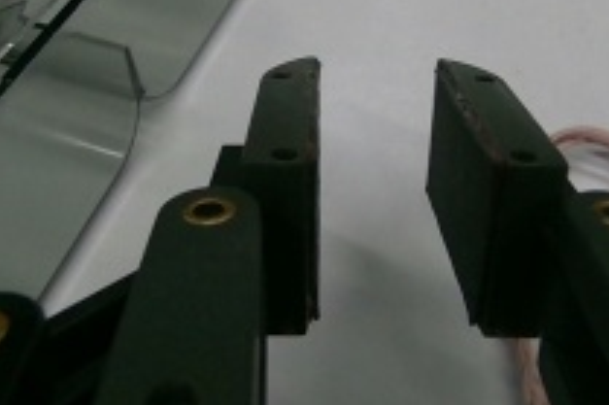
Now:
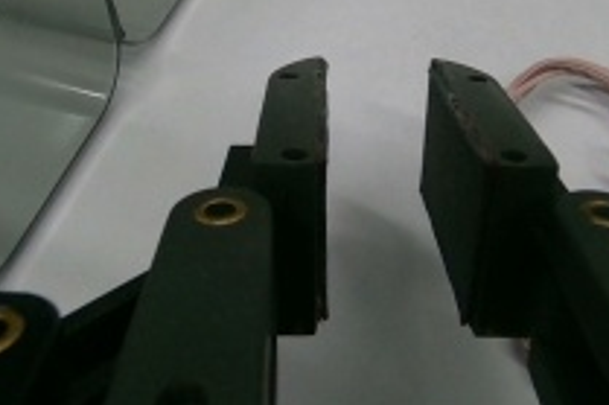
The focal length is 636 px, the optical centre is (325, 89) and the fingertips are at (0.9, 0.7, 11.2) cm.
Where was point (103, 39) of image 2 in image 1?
[124, 96]
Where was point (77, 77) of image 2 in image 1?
[98, 134]
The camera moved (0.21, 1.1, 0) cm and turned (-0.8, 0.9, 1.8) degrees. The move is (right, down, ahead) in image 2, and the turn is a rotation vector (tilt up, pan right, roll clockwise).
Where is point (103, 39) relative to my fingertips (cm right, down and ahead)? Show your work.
Match in image 1: (124, 96)
Lens distortion: small
Without the rotation = (124, 96) rotated by (0.8, -0.9, -1.8) degrees = (113, 94)
Shift in y = 94 - 39 = 55 px
Pixels from centre = 94 - 89 = 5 px
Depth = (focal length × move down - pixels from centre × move ahead) / shift = (636 × 1.1 - 5 × 0) / 55 = (699.6 - 0) / 55 = 699.6 / 55 = 12.7 cm
Right of the camera = (x - centre x) × depth / focal length = (103 - 325) × 12.7 / 636 = -4.4 cm
Down from the camera = (y - centre y) × depth / focal length = (39 - 89) × 12.7 / 636 = -1.0 cm
From the fingertips = (right, down, depth) - fingertips = (-4.4, -1.0, 12.7) - (0.9, 0.7, 11.2) = (-5.3, -1.7, 1.5) cm
Between the fingers? no
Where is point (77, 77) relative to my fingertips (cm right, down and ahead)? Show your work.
Match in image 1: (98, 134)
Lens distortion: small
Without the rotation = (98, 134) rotated by (0.8, -0.9, -1.8) degrees = (88, 133)
Shift in y = 133 - 77 = 56 px
Pixels from centre = 133 - 89 = 44 px
Depth = (focal length × move down - pixels from centre × move ahead) / shift = (636 × 1.1 - 44 × 0) / 56 = (699.6 - 0) / 56 = 699.6 / 56 = 12.5 cm
Right of the camera = (x - centre x) × depth / focal length = (77 - 325) × 12.5 / 636 = -4.9 cm
Down from the camera = (y - centre y) × depth / focal length = (77 - 89) × 12.5 / 636 = -0.2 cm
From the fingertips = (right, down, depth) - fingertips = (-4.9, -0.2, 12.5) - (0.9, 0.7, 11.2) = (-5.8, -0.9, 1.3) cm
Between the fingers? no
